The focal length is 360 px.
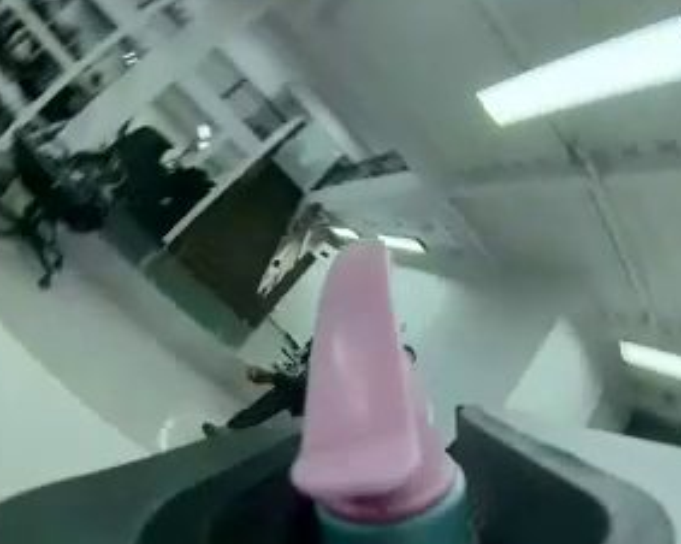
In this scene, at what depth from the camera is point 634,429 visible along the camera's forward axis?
358.7cm

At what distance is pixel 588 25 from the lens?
4.335ft

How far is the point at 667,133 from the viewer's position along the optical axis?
56.43 inches

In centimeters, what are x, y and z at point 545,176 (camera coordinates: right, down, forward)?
(144.7, -66.5, 226.5)

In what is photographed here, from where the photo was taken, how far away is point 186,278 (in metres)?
4.02

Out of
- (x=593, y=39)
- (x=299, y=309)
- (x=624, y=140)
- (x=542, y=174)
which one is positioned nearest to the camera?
(x=593, y=39)

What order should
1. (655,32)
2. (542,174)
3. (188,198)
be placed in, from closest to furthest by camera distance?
(655,32), (542,174), (188,198)

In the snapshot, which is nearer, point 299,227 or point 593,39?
point 593,39

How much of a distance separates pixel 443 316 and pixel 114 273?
3.09 m

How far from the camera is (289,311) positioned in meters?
5.57

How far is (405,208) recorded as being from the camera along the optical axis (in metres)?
4.37

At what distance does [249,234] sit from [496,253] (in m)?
3.39

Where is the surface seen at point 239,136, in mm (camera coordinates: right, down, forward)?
(-2057, -2660, 6881)

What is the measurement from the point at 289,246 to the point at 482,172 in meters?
3.28

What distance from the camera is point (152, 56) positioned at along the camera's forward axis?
2184 mm

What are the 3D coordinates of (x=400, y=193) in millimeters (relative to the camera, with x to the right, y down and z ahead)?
(681, -896, 4040)

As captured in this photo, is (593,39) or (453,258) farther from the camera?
(453,258)

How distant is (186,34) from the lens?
88.62 inches

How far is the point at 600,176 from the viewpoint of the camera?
188.9 centimetres

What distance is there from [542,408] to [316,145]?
6297 mm

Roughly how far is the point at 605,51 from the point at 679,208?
131.6 cm

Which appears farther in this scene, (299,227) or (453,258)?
(299,227)

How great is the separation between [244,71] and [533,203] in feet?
20.79
